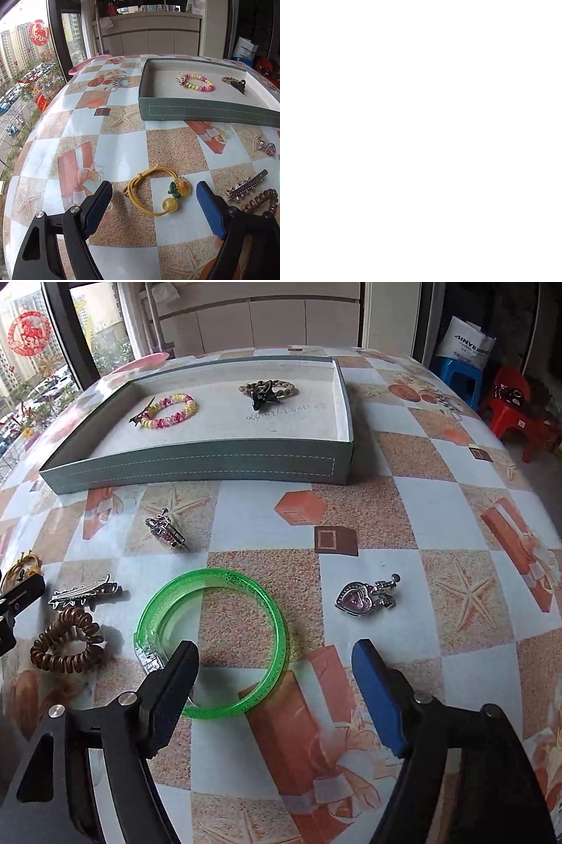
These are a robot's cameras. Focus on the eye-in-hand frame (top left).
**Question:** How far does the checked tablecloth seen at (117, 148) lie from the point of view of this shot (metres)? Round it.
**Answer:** 0.16 metres

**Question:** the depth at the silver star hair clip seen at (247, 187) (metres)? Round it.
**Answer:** 0.10 metres

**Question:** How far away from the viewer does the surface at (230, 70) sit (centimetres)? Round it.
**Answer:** 27 centimetres

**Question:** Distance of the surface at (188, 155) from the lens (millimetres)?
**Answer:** 139 millimetres

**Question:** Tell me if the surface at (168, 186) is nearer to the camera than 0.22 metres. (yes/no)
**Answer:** yes

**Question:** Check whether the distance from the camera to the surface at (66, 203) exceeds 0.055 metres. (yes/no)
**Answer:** yes

